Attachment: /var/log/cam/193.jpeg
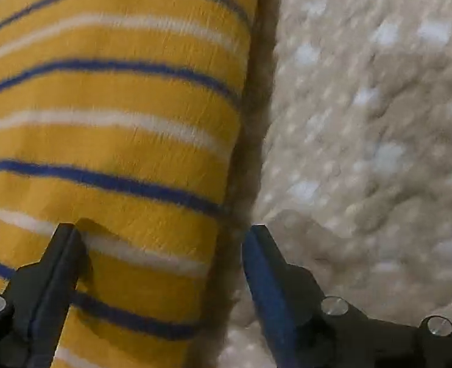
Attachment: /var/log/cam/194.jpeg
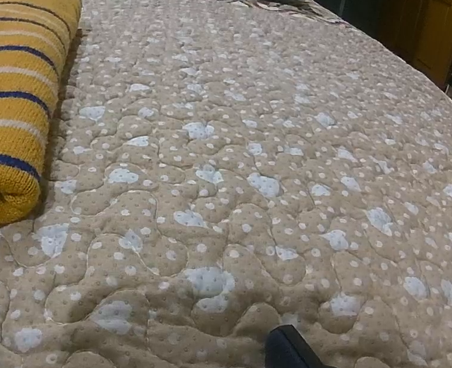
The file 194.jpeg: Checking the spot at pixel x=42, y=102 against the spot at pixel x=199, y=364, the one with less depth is the spot at pixel x=199, y=364.
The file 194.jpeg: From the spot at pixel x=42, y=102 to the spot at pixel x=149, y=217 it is 0.069 metres.
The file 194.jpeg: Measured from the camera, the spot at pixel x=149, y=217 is 0.131 metres away.
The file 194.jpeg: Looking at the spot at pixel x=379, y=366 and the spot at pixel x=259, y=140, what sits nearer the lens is the spot at pixel x=379, y=366.
